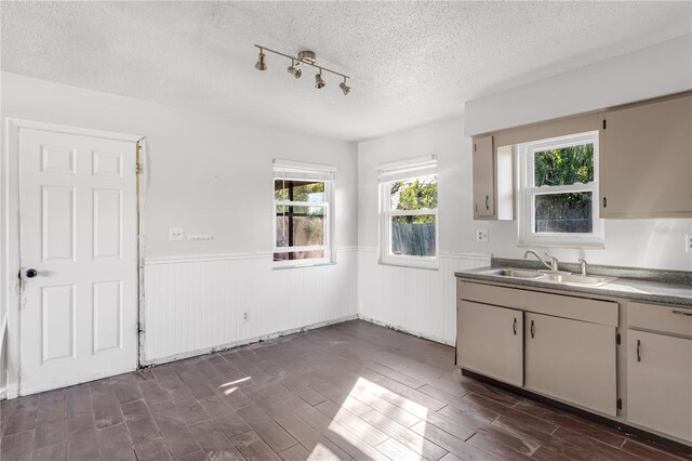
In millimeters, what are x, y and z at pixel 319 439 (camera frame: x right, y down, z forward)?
(-164, 1298, 2248)

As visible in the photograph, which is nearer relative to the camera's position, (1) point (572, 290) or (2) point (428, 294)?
(1) point (572, 290)

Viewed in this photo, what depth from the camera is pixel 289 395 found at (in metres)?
2.83

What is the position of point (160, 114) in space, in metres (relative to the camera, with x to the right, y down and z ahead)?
(-1.78, -1.11, 3.47)

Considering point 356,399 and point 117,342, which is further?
point 117,342

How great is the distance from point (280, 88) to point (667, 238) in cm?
314

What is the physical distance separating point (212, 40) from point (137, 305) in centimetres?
244

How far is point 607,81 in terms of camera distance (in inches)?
102

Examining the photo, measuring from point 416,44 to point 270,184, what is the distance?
7.99ft

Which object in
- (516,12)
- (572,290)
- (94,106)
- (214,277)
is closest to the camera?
(516,12)

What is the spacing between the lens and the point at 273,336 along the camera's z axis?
4.25 meters

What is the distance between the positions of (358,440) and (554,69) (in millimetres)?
2971

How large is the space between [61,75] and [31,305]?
1.83 meters

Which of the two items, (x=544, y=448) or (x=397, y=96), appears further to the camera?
(x=397, y=96)

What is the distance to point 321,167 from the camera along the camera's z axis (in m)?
4.72

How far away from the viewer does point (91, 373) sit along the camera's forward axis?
312cm

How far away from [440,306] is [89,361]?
341 centimetres

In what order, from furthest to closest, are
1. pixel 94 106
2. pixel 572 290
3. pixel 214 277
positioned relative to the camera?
pixel 214 277 → pixel 94 106 → pixel 572 290

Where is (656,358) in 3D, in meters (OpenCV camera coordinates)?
(1.88, 0.77, 2.19)

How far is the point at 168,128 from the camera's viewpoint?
352 cm

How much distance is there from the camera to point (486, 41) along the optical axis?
231 cm

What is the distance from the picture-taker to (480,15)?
2.03 meters

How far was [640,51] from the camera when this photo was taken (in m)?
2.44
